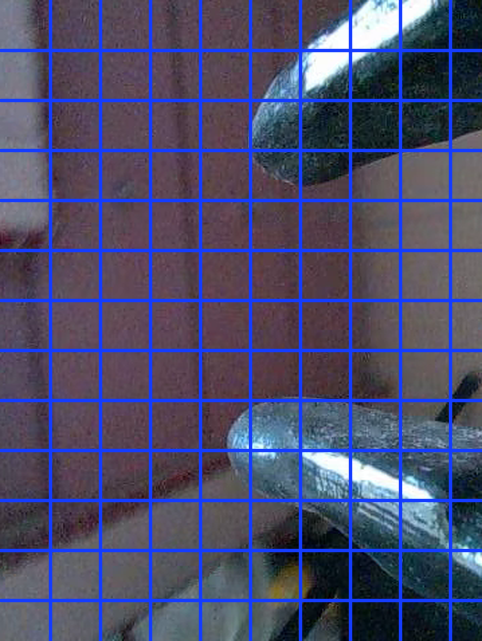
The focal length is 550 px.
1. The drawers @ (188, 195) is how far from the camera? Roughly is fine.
Roughly 0.54 m.
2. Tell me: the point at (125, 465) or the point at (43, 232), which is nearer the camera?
The point at (43, 232).
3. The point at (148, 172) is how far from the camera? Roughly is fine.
Roughly 0.49 m.
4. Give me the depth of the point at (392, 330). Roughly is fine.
Roughly 0.85 m.
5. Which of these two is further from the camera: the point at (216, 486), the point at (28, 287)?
The point at (216, 486).
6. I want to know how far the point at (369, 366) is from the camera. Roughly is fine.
Roughly 0.87 m.
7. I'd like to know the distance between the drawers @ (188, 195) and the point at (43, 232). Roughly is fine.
Roughly 0.21 m.
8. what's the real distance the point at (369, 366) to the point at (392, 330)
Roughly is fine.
Roughly 0.07 m.
